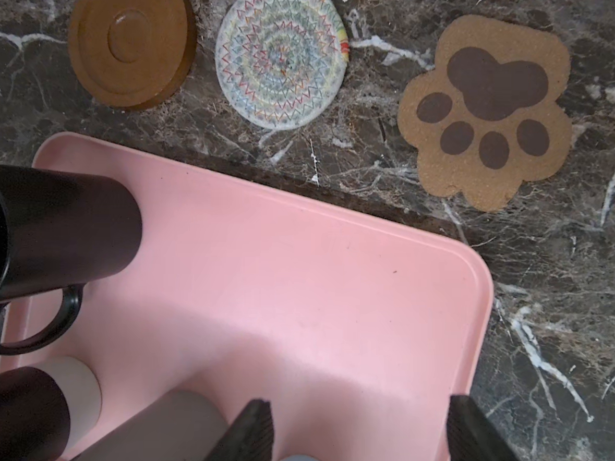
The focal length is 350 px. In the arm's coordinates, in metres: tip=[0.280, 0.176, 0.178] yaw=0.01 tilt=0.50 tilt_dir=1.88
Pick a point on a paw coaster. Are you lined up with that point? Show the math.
Paw coaster: pixel (488, 107)
Going straight down, the gripper lands at: (397, 295)
Error right in the picture ≈ 0.062 m
Error up in the picture ≈ 0.124 m
Picture right, in the arm's axes = (cos(yaw), sin(yaw)) = (cos(0.01), sin(0.01)) = (1.000, 0.010)
Picture up, in the arm's axes = (-sin(yaw), cos(yaw)) = (-0.010, 1.000)
Move = error right × picture right + error up × picture up = 0.062 × (1.000, 0.010) + 0.124 × (-0.010, 1.000) = (0.061, 0.125) m
New position = tip + move = (0.280, 0.176) + (0.061, 0.125) = (0.341, 0.301) m
Distance to move = √(0.061² + 0.125²) = 0.139 m
Lined up (within 0.02 m)? 0.139 ≥ 0.02, so no
